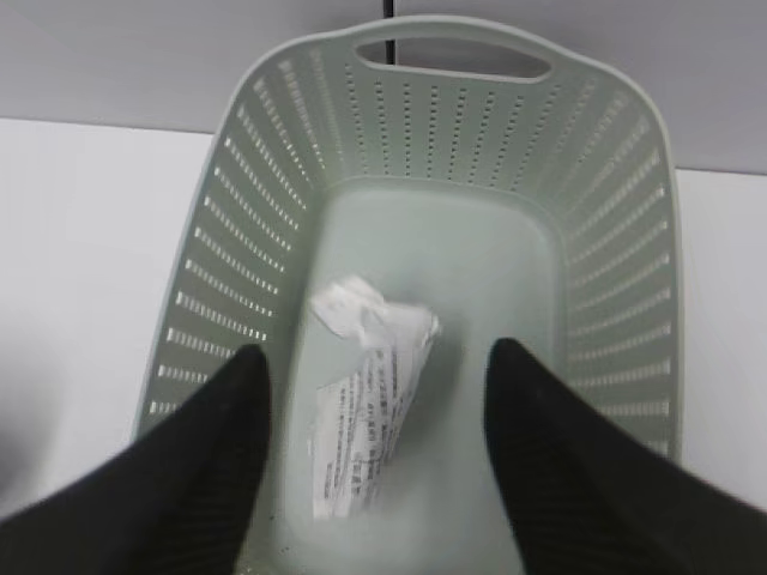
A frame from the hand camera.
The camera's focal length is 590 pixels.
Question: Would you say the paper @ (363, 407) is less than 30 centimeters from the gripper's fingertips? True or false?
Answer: true

